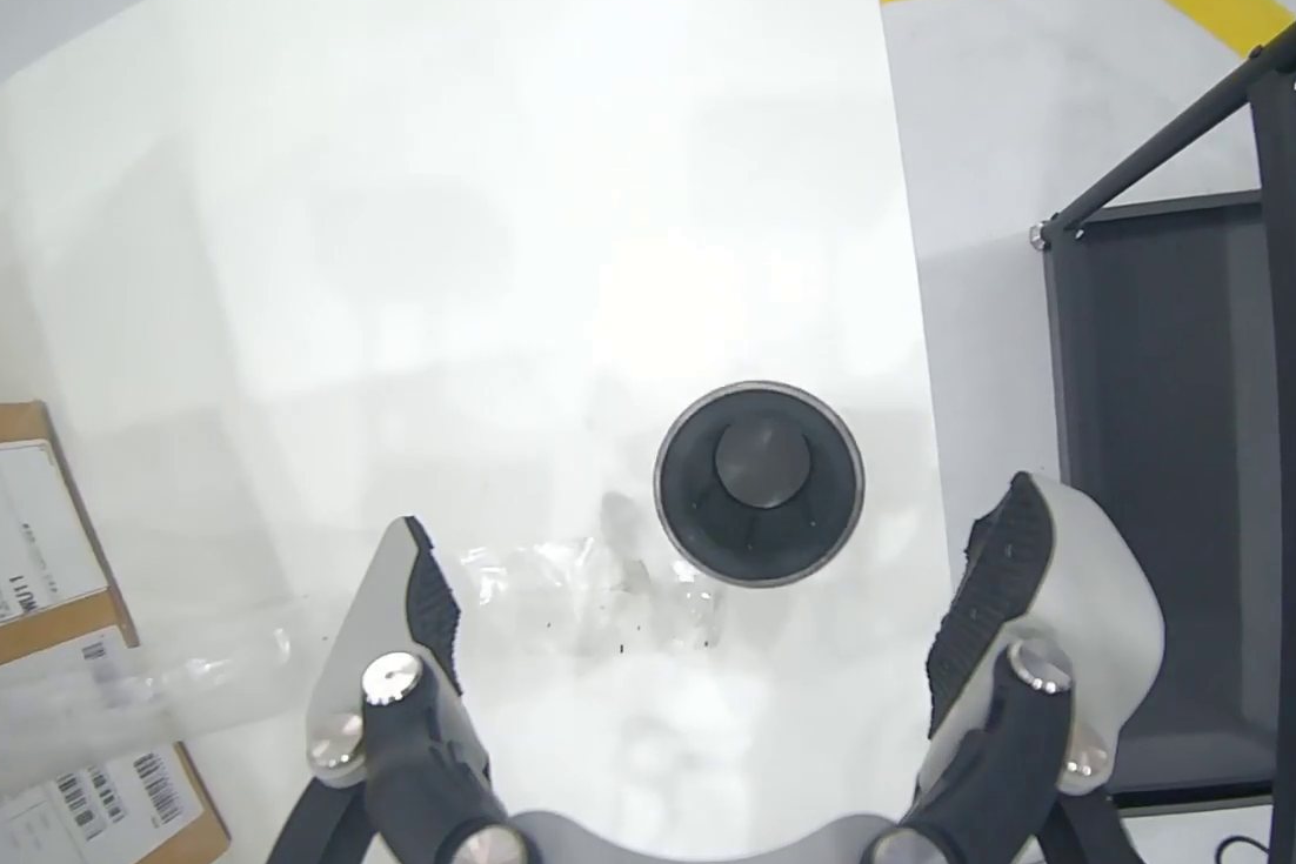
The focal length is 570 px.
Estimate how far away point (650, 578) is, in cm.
21.8
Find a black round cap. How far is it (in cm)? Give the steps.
Location: (760, 500)
Opposite edges: (656, 490), (862, 478)
Apparent span = sqrt((862 - 656)**2 + (490 - 478)**2) = 206 px
True span ~ 4.9 cm
Depth = focal length * true span / apparent span = 570 * 4.9 / 206 = 13.6 cm
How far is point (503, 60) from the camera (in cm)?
19.5
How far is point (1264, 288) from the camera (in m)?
0.681
